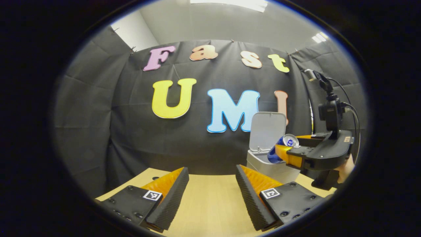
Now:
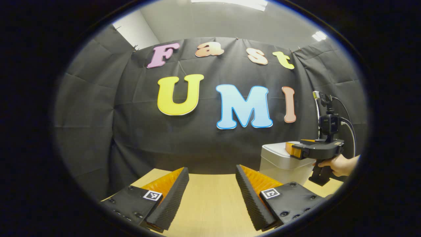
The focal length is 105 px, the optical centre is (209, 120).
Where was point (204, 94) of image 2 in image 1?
[196, 98]
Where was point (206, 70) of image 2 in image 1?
[199, 74]
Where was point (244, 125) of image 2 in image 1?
[233, 129]
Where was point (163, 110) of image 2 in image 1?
[157, 113]
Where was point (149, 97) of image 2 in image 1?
[145, 100]
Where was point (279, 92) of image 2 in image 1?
[271, 96]
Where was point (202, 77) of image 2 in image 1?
[194, 81]
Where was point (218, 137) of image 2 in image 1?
[209, 139]
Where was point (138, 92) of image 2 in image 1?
[134, 95]
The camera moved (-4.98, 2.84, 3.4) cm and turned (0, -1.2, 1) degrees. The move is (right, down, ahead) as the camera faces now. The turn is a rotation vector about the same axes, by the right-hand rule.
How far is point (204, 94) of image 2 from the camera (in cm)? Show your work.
In image 1: (196, 98)
Lens distortion: too large to triangulate
Depth by eye ≈ 74.9 cm
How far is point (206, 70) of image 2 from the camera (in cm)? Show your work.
In image 1: (199, 74)
Lens distortion: too large to triangulate
Depth by eye ≈ 78.5 cm
